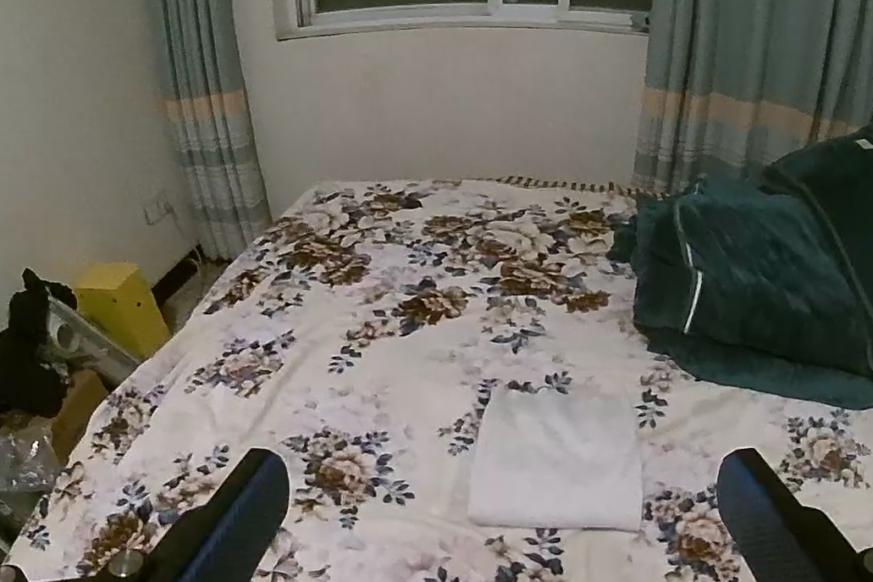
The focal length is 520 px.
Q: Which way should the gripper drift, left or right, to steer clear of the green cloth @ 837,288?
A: left
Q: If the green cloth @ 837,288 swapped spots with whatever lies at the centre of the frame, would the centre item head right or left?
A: right
